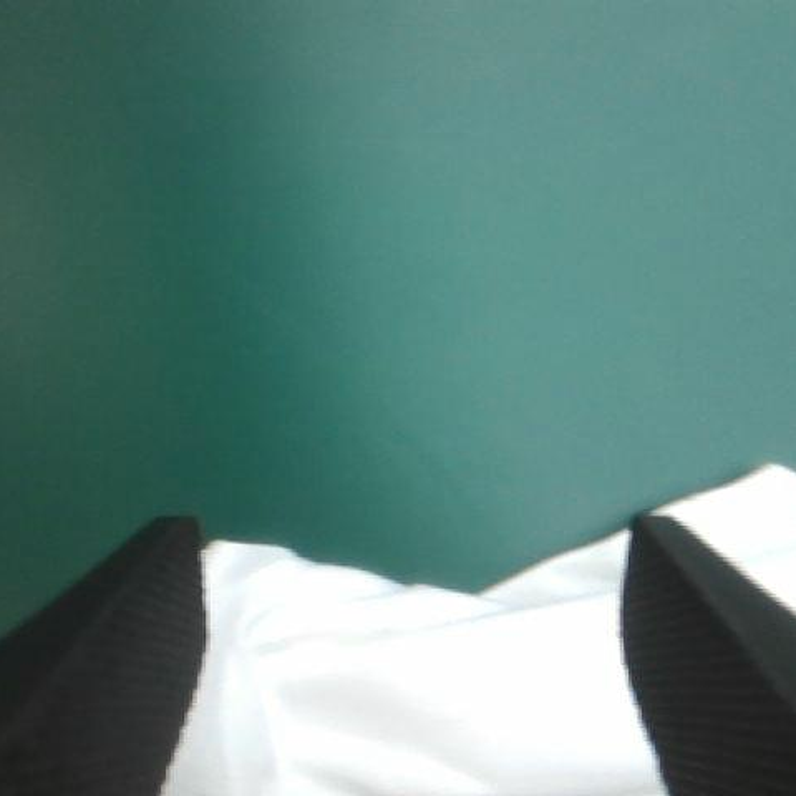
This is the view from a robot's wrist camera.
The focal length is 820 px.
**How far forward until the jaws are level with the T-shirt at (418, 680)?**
~92 mm

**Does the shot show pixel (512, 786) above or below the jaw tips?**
below

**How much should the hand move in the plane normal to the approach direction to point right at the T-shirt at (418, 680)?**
right by 1 mm, down by 103 mm

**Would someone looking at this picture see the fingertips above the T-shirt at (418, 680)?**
yes

